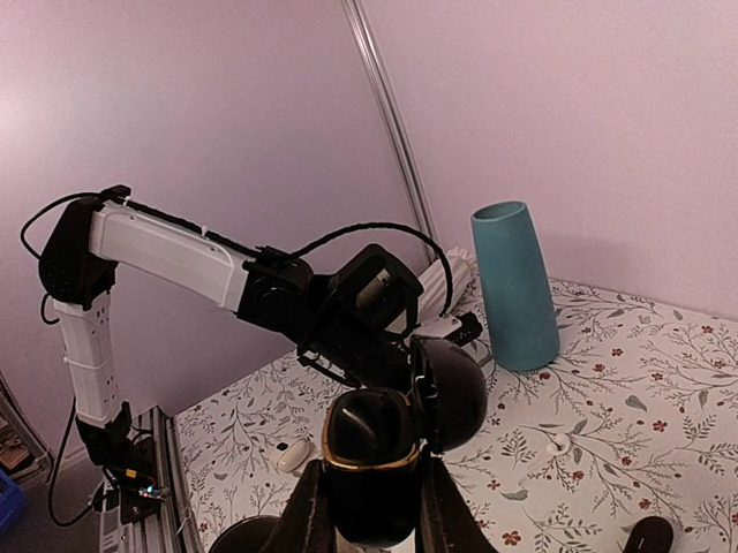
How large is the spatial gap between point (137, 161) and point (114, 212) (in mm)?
366

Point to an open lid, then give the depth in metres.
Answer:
(456, 393), 0.079 metres

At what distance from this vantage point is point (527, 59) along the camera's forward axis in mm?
522

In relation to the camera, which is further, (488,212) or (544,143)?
(544,143)

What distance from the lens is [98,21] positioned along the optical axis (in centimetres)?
51.6

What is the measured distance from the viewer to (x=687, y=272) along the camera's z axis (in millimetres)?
441

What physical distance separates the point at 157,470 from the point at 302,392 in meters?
0.279

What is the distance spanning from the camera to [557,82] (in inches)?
19.65

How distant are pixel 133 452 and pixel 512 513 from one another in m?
0.530

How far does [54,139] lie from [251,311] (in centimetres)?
56.9

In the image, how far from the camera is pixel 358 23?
0.769 m

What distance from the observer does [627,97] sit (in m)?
0.416

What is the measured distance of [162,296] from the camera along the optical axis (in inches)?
27.04

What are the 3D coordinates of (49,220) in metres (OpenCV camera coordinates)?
(-0.588, -0.099, 0.548)

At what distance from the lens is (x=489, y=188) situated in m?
0.729

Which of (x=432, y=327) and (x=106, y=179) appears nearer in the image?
(x=432, y=327)

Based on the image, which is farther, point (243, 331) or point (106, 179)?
point (243, 331)

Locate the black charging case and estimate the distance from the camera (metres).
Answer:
(371, 442), 0.077 metres

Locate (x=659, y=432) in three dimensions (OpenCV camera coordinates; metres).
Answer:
(0.304, 0.167, 0.315)
